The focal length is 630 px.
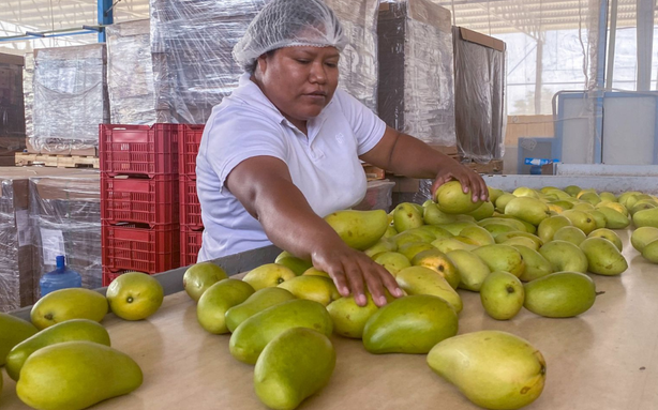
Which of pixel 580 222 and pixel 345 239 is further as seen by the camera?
pixel 580 222

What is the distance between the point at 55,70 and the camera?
5895 mm

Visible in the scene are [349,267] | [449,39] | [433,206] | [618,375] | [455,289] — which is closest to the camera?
[618,375]

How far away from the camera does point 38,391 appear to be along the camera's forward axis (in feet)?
2.86

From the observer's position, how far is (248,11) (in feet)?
12.9

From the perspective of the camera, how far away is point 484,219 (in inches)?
82.2

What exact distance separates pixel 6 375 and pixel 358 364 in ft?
1.94

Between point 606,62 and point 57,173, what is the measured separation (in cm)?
600

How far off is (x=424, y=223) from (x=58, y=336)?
132 cm

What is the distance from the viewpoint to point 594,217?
226 centimetres

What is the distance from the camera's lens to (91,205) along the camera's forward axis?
4449mm

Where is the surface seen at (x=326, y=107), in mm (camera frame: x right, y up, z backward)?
(-11, 393, -2535)

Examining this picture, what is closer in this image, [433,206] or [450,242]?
[450,242]

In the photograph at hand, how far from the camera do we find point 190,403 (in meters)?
0.94

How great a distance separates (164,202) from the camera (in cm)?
391

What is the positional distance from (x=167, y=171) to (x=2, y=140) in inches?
153

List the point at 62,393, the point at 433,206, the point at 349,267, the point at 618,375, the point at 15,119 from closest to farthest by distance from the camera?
the point at 62,393 < the point at 618,375 < the point at 349,267 < the point at 433,206 < the point at 15,119

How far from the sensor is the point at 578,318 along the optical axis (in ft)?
4.43

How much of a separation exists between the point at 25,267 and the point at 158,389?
13.8 feet

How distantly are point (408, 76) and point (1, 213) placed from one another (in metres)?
3.17

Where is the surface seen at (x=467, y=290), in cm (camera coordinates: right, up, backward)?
(34, -21, -154)

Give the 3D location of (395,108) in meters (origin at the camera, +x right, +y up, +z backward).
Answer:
(0.49, 0.71, -4.62)
